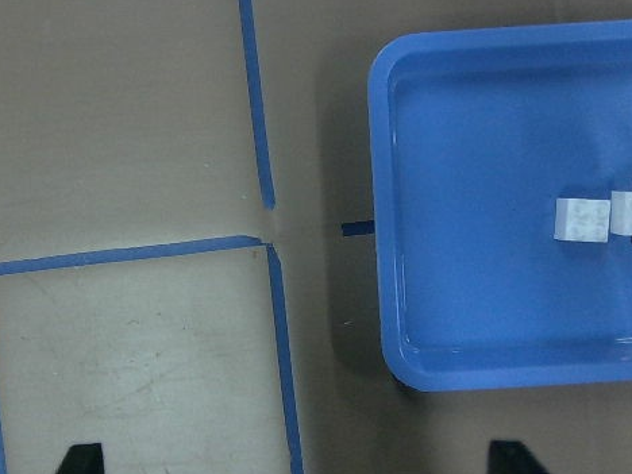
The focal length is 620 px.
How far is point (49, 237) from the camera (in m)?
0.504
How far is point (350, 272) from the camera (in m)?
0.499
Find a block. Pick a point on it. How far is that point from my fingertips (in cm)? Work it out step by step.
Where the fingertips would meet: at (299, 448), depth ~ 16.0 cm
Block: at (581, 218), depth ~ 47.1 cm
Ahead = object depth - fingertip depth = 47.1 - 16.0 = 31.1 cm
Right of the fingertips ~ 23.6 cm
Down from the fingertips ~ -6.0 cm
Total distance = sqrt(ahead**2 + right**2 + down**2) = sqrt(31.1**2 + 23.6**2 + (-6.0)**2) = 39.5 cm
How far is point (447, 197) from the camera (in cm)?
49.4
